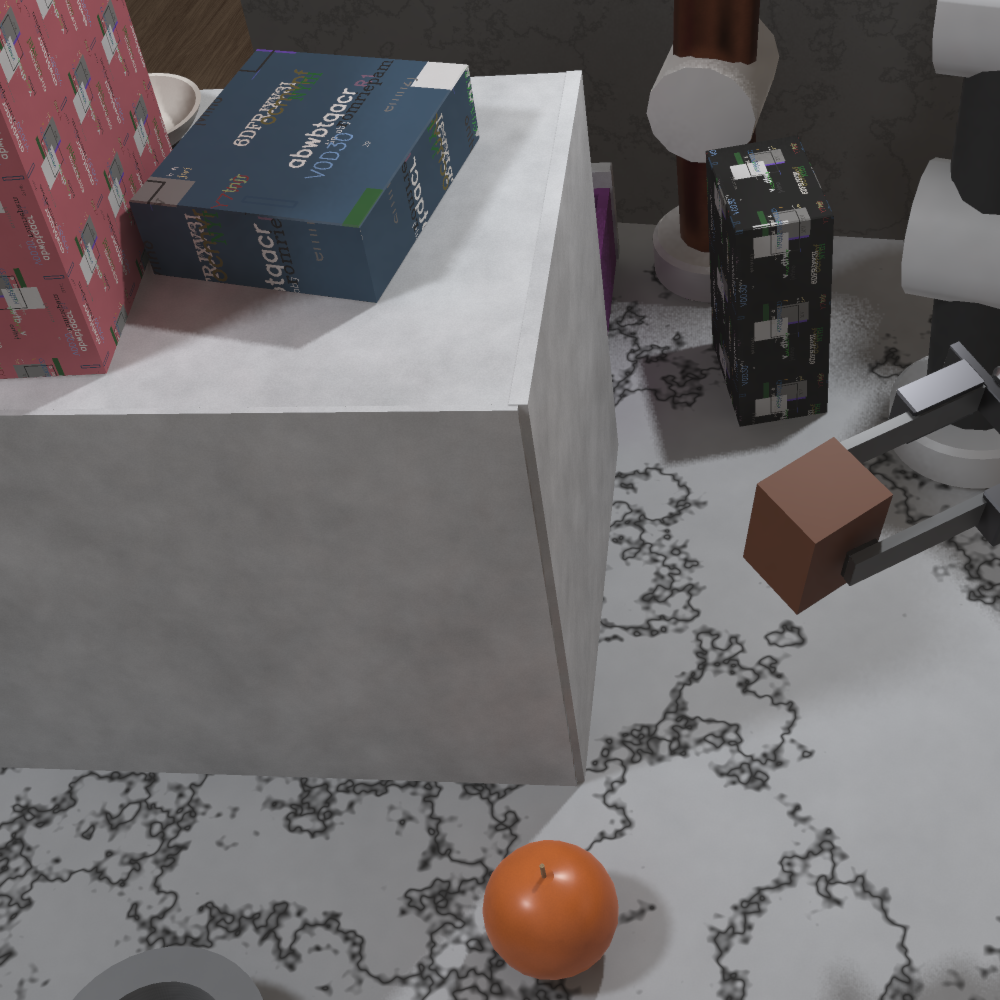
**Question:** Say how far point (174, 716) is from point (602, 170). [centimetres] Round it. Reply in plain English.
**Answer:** Measured in 3D, the distance from point (174, 716) to point (602, 170) is 54cm.

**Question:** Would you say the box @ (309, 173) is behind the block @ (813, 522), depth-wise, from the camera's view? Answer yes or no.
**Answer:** Yes

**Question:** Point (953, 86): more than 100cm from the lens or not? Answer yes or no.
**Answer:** Yes

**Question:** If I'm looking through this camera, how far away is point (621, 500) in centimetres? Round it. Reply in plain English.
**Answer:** From the viewpoint of this photo, point (621, 500) is 106cm away.

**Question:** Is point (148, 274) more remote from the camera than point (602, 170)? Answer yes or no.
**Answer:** No

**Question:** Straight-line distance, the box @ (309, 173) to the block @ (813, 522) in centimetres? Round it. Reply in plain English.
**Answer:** distance from the box @ (309, 173) to the block @ (813, 522) is roughly 31cm

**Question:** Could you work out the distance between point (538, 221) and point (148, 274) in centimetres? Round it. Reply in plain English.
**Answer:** Point (538, 221) and point (148, 274) sit about 20cm from each other.

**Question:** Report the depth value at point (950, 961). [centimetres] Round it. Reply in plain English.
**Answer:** The range from the camera to point (950, 961) is 80cm.

